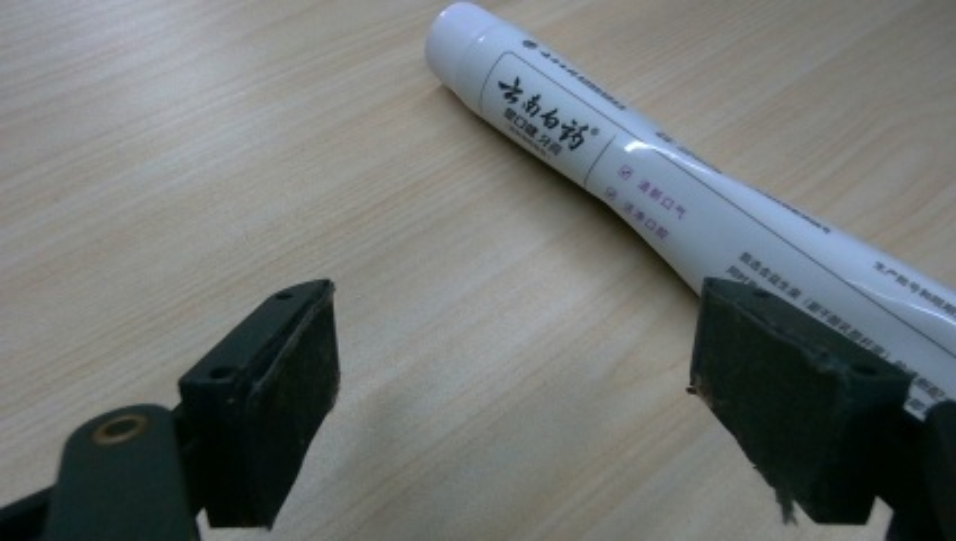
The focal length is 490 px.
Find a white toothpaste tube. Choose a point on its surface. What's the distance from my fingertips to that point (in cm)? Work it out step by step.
Where the fingertips would meet: pixel (519, 303), depth ≈ 11.4 cm
White toothpaste tube: pixel (729, 233), depth ≈ 12.0 cm
Forward = object depth − fingertip depth = 12.0 − 11.4 = 0.6 cm
Right of the fingertips ≈ 5.2 cm
Down from the fingertips ≈ -1.7 cm
Total distance = √(forward² + right² + down²) = √(0.6² + 5.2² + (-1.7)²) = 5.5 cm
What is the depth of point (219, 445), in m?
0.064
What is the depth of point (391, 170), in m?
0.159
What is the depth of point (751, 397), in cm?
7.6
